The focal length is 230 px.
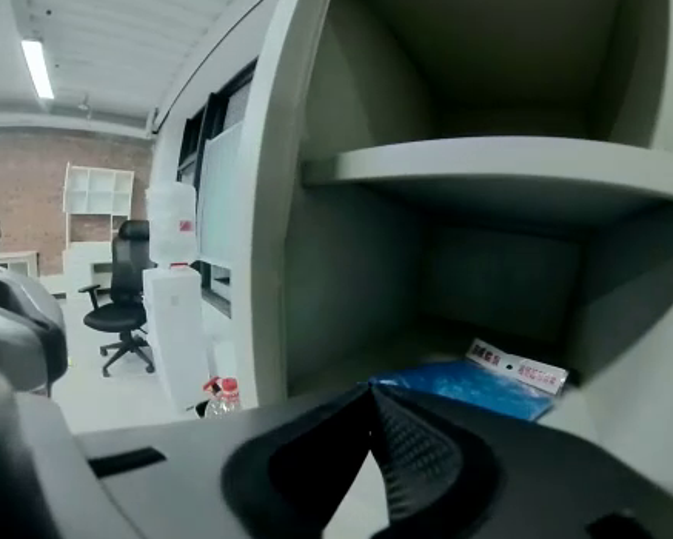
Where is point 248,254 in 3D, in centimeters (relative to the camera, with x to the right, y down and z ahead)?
(-5.5, -0.9, 14.4)

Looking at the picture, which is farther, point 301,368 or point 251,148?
point 301,368

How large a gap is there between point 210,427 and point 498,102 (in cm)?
57.0

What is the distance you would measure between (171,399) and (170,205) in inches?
44.06

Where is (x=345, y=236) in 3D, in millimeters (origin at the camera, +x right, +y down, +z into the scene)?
(9, -36, 248)

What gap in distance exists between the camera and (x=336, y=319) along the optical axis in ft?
0.835

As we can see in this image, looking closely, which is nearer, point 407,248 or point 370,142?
point 370,142

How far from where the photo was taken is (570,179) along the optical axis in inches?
2.95

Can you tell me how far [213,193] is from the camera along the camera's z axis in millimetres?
2117

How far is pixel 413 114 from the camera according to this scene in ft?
1.008

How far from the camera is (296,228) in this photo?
19.6 centimetres

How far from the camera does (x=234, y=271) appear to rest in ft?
0.514

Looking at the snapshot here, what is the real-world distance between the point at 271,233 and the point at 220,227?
2.132 m

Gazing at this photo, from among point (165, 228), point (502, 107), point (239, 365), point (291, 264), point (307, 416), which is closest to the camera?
point (307, 416)

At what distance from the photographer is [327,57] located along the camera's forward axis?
15.9cm

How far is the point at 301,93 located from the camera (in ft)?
0.456

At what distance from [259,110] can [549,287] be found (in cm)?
49.4

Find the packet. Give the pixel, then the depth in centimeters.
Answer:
(475, 384), 20.5 centimeters
